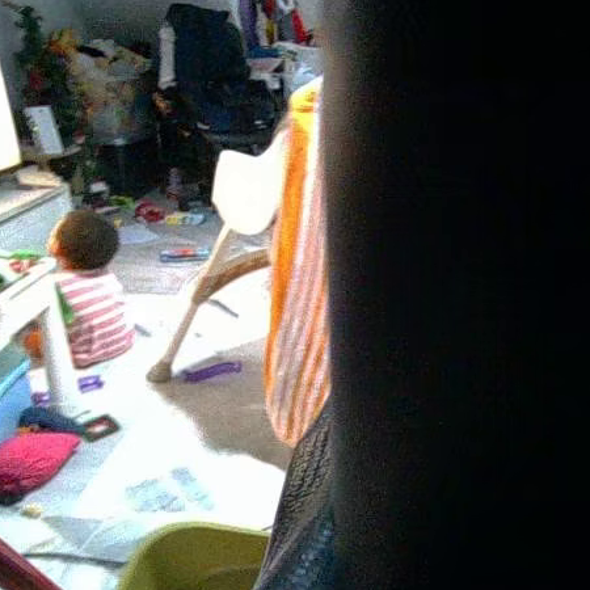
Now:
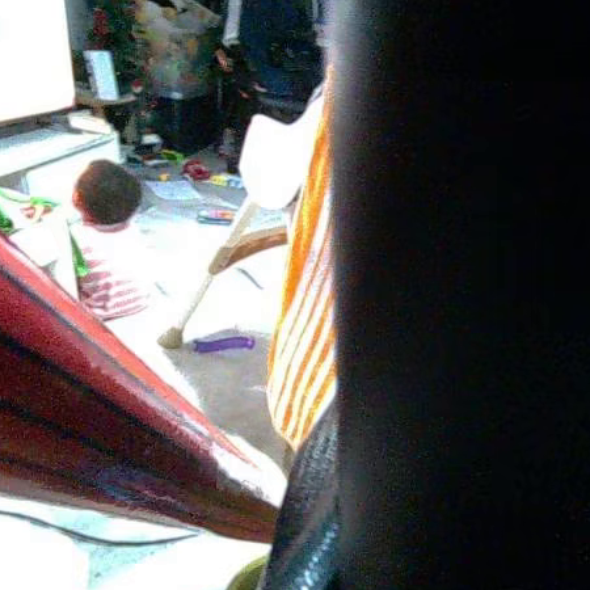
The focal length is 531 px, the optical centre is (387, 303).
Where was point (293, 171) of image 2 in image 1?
[265, 198]
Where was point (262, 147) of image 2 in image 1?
[234, 178]
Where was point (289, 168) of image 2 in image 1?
[263, 195]
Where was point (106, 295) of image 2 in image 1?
[90, 339]
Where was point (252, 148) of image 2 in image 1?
[223, 180]
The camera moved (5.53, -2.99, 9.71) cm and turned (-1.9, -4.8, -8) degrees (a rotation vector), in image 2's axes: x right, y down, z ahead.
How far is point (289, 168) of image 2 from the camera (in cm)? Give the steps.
Same point in image 1: (263, 195)
Lens distortion: small
With the camera's turn undone = (263, 195) rotated by (1.9, 4.8, 8) degrees = (325, 165)
Parallax in x = 325 - 289 = 36 px
Pixels from centre = 325 - 387 = -62 px
Depth = (focal length * move right - pixels from centre * move ahead) / parallax = (531 * 5.53 - (-62) * 9.71) / 36 = (2936.43 - (-602.02)) / 36 = 3538.45 / 36 = 98.3 cm
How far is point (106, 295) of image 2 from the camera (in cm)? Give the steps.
Same point in image 1: (90, 339)
Lens distortion: small
With the camera's turn undone = (90, 339) rotated by (1.9, 4.8, 8) degrees = (145, 283)
Parallax in x = 145 - 106 = 39 px
Pixels from centre = 145 - 387 = -242 px
Depth = (focal length * move right - pixels from centre * move ahead) / parallax = (531 * 5.53 - (-242) * 9.71) / 39 = (2936.43 - (-2349.82)) / 39 = 5286.25 / 39 = 135.5 cm
